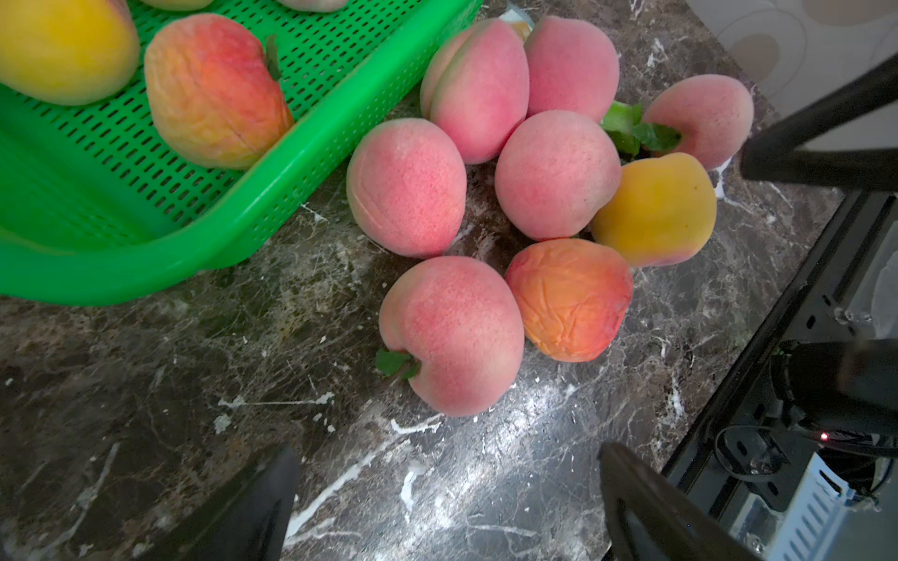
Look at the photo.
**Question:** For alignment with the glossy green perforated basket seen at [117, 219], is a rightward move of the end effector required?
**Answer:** No.

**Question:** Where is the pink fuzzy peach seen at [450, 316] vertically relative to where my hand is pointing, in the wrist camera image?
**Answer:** Up by 0.6 centimetres.

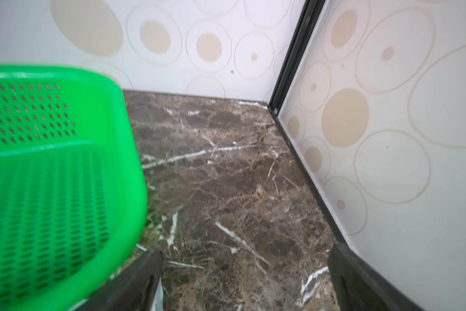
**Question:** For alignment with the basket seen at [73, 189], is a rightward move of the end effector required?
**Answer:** No.

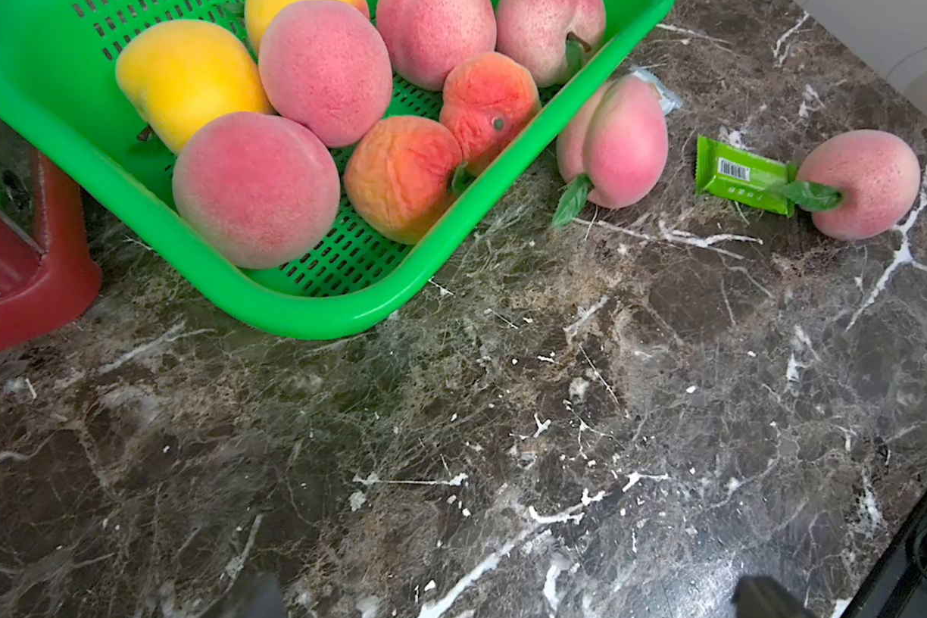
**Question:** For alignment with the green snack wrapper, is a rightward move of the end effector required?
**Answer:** Yes.

